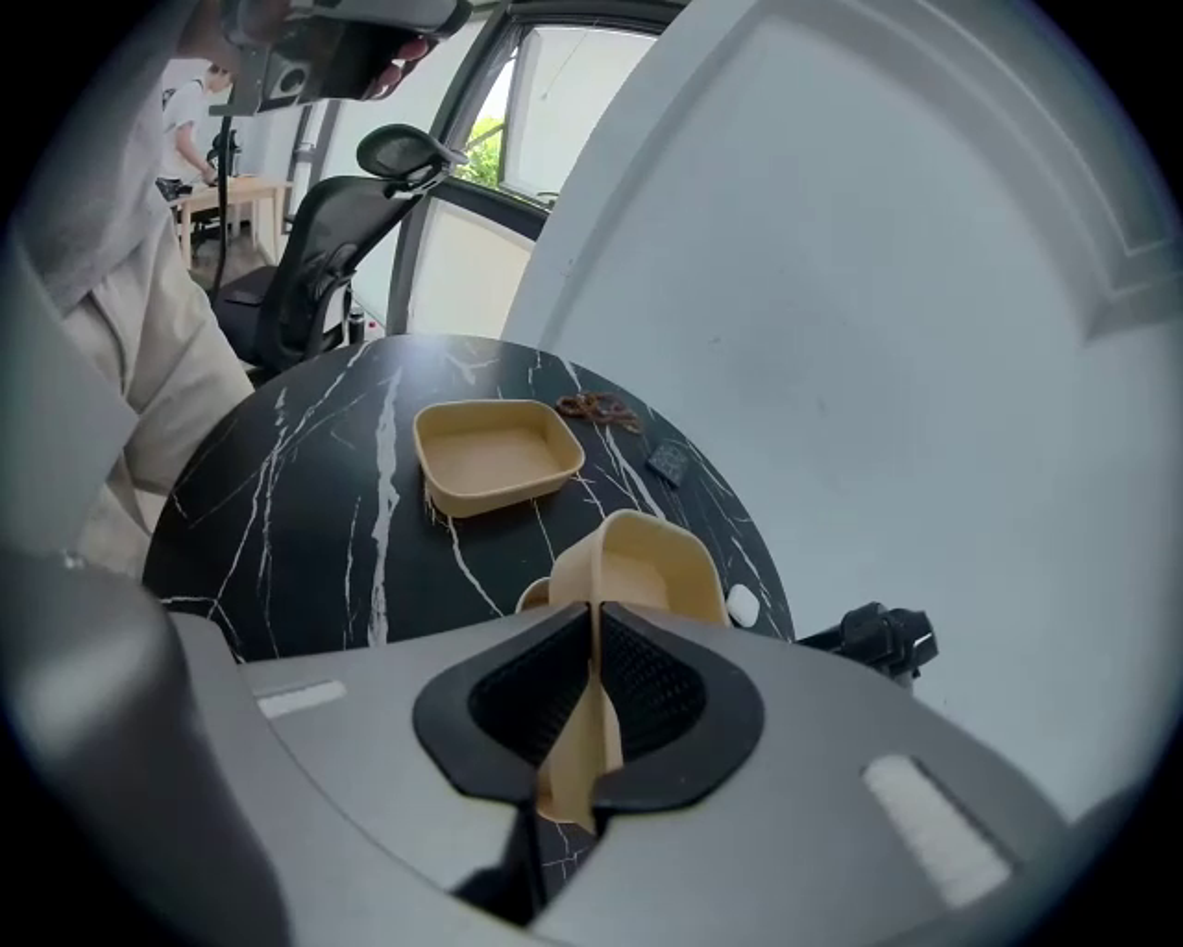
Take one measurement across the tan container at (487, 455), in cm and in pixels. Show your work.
Physical size ≈ 16.3 cm
Edges: (423, 468), (566, 429)
Size in the image = √((566 - 423)² + (468 - 429)²) = 148 px
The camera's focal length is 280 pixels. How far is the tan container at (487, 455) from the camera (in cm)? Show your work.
Depth = focal length · physical size / size in the image = 280 · 16.3 / 148 = 30.8 cm
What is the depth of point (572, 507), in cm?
31.1
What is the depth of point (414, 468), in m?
0.25
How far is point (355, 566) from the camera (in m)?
0.17
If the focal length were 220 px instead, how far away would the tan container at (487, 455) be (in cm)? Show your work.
Depth = focal length · physical size / size in the image = 220 · 16.3 / 148 = 24.2 cm
